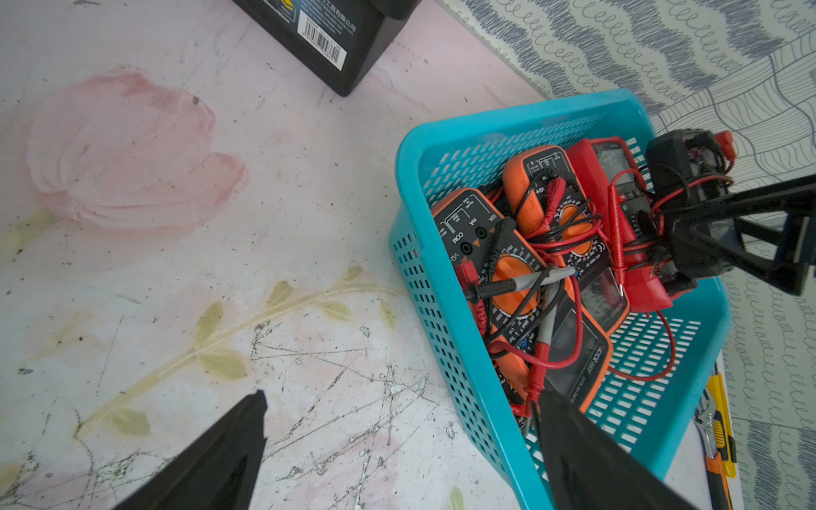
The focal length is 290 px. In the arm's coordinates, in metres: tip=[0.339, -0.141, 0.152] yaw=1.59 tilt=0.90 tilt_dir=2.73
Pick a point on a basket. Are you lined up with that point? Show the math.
Basket: at (454, 153)
Going straight down, the gripper lands at: (317, 377)
Offset right in the image ~ 0.060 m
Offset up in the image ~ 0.137 m
Image right, in the arm's axes = (cos(yaw), sin(yaw)) = (cos(1.59), sin(1.59)) = (-0.019, 1.000)
Image up, in the arm's axes = (-sin(yaw), cos(yaw)) = (-1.000, -0.019)
Move = offset right * image right + offset up * image up = 0.060 * (-0.019, 1.000) + 0.137 * (-1.000, -0.019) = (-0.138, 0.057) m
Target = tip + move = (0.339, -0.141) + (-0.138, 0.057) = (0.201, -0.084) m
Distance to move = sqrt((-0.138)**2 + 0.057**2) = 0.149 m
Lined up (within 0.02 m)? 0.149 >= 0.02, so no
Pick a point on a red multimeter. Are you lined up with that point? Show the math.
Red multimeter: at (602, 158)
Going straight down, the gripper lands at: (317, 377)
Offset right in the image ~ 0.255 m
Offset up in the image ~ 0.194 m
Image right, in the arm's axes = (cos(yaw), sin(yaw)) = (cos(1.59), sin(1.59)) = (-0.019, 1.000)
Image up, in the arm's axes = (-sin(yaw), cos(yaw)) = (-1.000, -0.019)
Move = offset right * image right + offset up * image up = 0.255 * (-0.019, 1.000) + 0.194 * (-1.000, -0.019) = (-0.199, 0.251) m
Target = tip + move = (0.339, -0.141) + (-0.199, 0.251) = (0.140, 0.110) m
Distance to move = sqrt((-0.199)**2 + 0.251**2) = 0.320 m
Lined up (within 0.02 m)? 0.320 >= 0.02, so no
